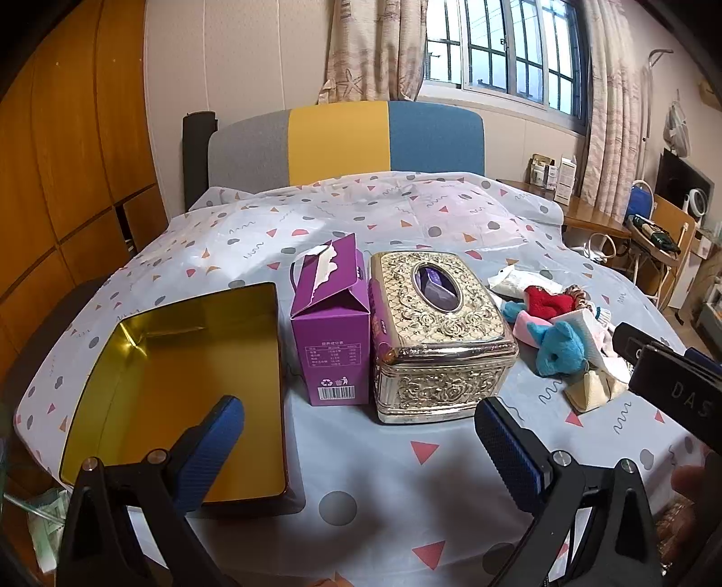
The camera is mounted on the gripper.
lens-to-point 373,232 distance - 629 mm
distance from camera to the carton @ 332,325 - 205 mm
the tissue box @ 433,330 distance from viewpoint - 208 mm
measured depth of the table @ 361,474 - 212 mm
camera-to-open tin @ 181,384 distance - 289 mm
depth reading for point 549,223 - 723 mm
